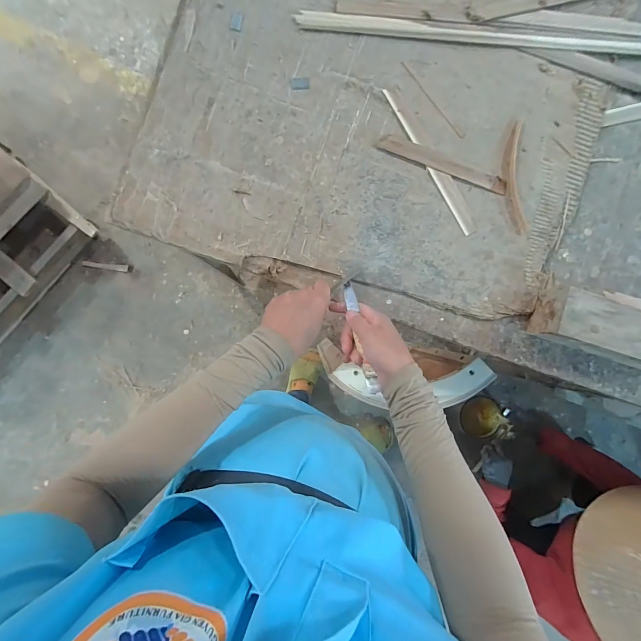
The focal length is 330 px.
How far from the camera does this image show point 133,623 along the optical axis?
0.469ft

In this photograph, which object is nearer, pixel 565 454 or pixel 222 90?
pixel 222 90

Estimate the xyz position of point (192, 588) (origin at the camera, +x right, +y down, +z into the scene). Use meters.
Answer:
(-0.066, 0.139, 0.170)

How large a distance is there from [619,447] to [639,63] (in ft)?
4.854

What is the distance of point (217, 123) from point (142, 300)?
99.4 centimetres

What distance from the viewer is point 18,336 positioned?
4.040 feet

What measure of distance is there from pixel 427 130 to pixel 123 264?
3.993 feet

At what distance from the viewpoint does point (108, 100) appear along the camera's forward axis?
1.341 m

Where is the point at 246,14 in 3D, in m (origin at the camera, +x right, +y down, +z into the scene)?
(-0.105, -0.430, 0.461)

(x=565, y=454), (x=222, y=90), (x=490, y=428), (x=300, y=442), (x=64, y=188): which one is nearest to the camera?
(x=300, y=442)

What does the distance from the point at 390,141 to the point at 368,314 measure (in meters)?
0.258

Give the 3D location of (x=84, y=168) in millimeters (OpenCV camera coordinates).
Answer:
(-972, -624, 1348)

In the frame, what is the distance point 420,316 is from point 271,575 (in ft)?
1.222

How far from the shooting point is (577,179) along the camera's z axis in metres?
0.480

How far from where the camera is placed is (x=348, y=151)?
0.465 m

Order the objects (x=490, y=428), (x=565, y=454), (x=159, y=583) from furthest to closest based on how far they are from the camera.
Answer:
1. (x=490, y=428)
2. (x=565, y=454)
3. (x=159, y=583)

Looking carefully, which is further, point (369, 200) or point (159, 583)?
point (369, 200)

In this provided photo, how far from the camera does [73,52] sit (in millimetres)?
1267

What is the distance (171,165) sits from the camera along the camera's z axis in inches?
17.78

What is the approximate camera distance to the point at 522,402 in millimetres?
1305

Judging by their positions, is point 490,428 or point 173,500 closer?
point 173,500

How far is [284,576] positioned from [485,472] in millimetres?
957

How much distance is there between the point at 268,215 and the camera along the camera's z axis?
1.506 feet
